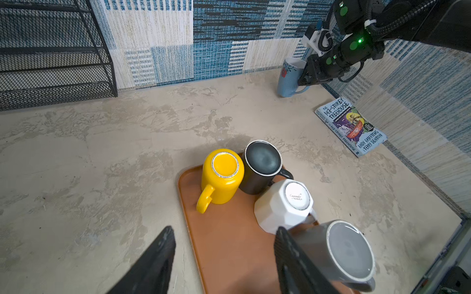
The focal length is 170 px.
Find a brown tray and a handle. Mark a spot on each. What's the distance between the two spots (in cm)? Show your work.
Brown tray: pixel (233, 246), depth ~ 32.4 cm
Handle: pixel (205, 199), depth ~ 29.1 cm
Offset in the image plane ~ 11.0 cm
Depth offset = 32.4 - 29.1 = 3.3 cm
Total distance = sqrt(offset in the image plane**2 + depth offset**2) = sqrt(11.0**2 + 3.3**2) = 11.5 cm
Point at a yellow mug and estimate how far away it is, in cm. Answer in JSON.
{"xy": [223, 165], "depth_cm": 30.6}
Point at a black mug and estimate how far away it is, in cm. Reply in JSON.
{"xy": [260, 156], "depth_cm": 33.5}
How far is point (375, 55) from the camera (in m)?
0.337
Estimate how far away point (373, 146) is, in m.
0.517
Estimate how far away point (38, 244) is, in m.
0.281
